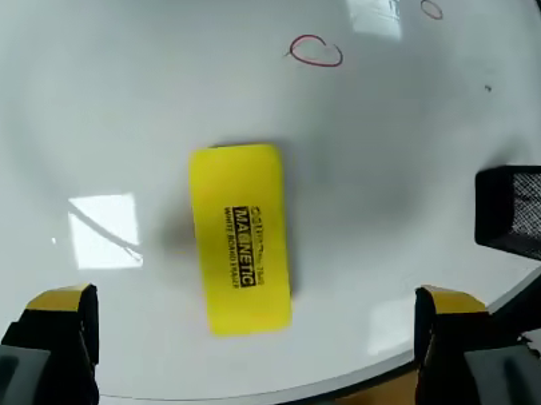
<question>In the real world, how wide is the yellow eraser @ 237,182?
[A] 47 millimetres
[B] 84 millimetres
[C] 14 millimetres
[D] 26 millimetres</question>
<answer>A</answer>
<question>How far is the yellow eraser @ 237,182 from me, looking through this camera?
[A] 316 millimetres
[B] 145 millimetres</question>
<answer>B</answer>
